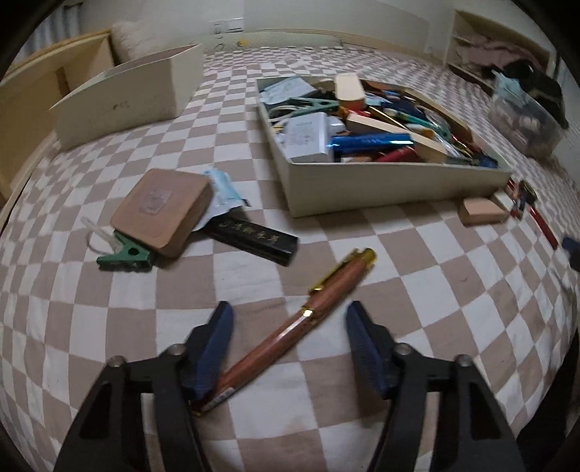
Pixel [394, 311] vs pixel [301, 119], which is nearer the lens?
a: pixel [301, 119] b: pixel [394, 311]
b: pixel [394, 311]
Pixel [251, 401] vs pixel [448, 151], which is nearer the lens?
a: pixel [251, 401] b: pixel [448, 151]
a: pixel [251, 401]
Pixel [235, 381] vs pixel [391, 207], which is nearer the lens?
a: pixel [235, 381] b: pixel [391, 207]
a: pixel [235, 381]
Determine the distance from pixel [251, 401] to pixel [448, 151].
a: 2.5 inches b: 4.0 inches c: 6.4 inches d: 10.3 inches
d: 10.3 inches
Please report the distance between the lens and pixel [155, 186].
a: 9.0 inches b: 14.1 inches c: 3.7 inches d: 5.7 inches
d: 5.7 inches
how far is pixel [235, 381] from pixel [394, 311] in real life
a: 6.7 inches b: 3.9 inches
b: 3.9 inches
